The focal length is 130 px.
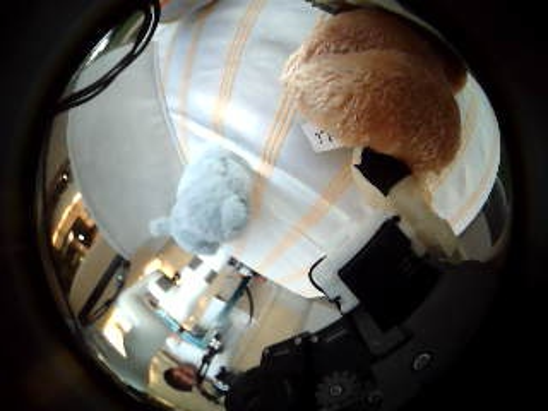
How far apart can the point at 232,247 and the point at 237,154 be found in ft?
0.787

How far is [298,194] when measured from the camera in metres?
0.124

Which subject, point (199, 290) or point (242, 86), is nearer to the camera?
point (242, 86)

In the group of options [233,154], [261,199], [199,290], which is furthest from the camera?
[199,290]

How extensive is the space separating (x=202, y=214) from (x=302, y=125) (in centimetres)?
9.7

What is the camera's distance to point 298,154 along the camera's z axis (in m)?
0.101

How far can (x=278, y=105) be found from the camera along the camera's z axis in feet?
0.274

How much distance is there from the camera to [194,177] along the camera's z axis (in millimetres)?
90

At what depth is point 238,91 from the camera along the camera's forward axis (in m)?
0.087

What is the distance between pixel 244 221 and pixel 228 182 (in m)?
0.031

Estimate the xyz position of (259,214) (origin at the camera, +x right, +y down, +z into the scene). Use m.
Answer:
(-0.017, 0.017, 0.171)

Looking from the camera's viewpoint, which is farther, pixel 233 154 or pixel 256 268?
pixel 256 268

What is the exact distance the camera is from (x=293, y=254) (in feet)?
0.631

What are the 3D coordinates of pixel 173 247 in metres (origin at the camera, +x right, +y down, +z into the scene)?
(-2.379, 1.102, 2.586)

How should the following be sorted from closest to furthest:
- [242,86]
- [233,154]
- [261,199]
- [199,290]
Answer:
[242,86] → [233,154] → [261,199] → [199,290]

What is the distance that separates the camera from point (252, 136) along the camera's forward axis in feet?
0.356

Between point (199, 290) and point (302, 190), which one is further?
point (199, 290)

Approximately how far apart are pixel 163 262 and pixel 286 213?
3.659m

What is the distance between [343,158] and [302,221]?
0.266 feet

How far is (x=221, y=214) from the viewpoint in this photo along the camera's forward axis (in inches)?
3.37

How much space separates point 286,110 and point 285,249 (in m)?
0.179

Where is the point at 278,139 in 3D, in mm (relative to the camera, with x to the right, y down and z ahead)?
(5, -51, 101)

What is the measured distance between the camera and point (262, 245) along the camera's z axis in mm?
219
